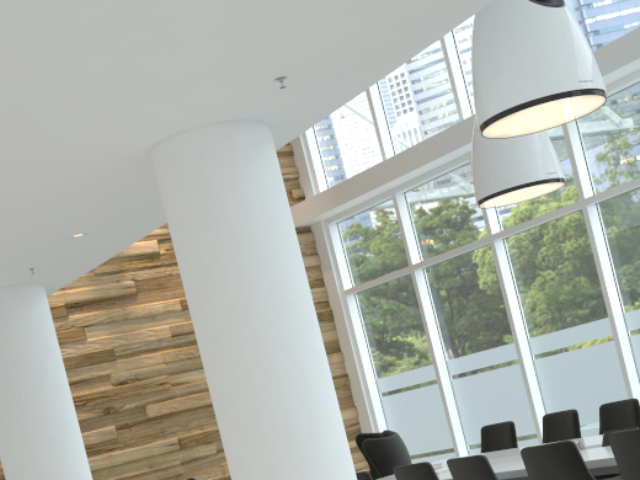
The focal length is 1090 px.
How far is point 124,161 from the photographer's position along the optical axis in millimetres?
6125

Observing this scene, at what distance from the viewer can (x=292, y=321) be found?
5.70 m

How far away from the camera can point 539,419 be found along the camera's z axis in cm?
1362

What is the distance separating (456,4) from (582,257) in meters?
8.62

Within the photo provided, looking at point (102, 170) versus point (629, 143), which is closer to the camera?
point (102, 170)

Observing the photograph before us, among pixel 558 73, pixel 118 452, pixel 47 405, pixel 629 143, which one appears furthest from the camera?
pixel 118 452

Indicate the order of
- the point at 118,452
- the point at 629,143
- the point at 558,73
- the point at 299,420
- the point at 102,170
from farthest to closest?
1. the point at 118,452
2. the point at 629,143
3. the point at 558,73
4. the point at 102,170
5. the point at 299,420

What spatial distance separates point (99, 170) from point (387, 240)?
986 cm

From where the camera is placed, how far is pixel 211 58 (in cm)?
484

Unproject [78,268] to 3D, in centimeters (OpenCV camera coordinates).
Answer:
(-192, 24, 893)

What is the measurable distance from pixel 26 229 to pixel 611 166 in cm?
754

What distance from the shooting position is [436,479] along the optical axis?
8.11 m

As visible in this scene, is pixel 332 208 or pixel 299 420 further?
pixel 332 208

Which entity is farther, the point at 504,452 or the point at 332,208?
the point at 332,208

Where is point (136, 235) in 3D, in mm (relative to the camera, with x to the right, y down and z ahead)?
(-1332, -18, 8158)

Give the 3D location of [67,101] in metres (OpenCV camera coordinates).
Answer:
(-1.08, -0.58, 4.95)

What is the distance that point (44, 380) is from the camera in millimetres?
8849

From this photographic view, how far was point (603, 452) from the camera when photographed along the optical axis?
7.81m

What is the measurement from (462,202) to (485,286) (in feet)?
3.78

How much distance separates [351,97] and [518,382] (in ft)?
29.0

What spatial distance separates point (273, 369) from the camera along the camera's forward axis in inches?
221

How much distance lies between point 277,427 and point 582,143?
8.31m

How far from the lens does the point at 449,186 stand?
48.3ft
